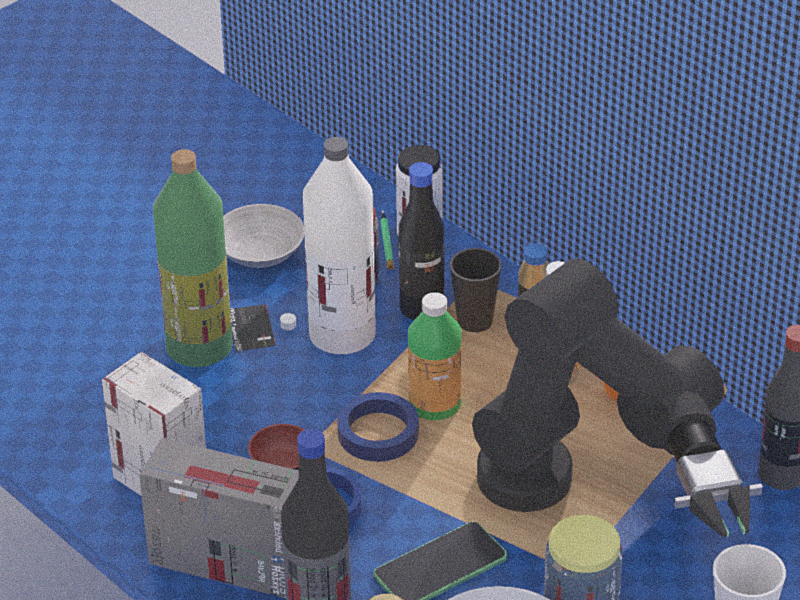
range to the bottle at [420, 244] (m)	3.3
depth reading for the box at [216, 515] (m)	3.0
further back: the bowl at [262, 235] or the jar at [583, 560]	bowl
the point at [410, 245] distance from lens (m)	3.3
the point at [659, 225] observed depth (m)	3.7
sensor-to-point at [430, 355] distance (m)	3.2
depth to the point at [326, 325] (m)	3.3
measured depth of the point at [418, 366] (m)	3.2
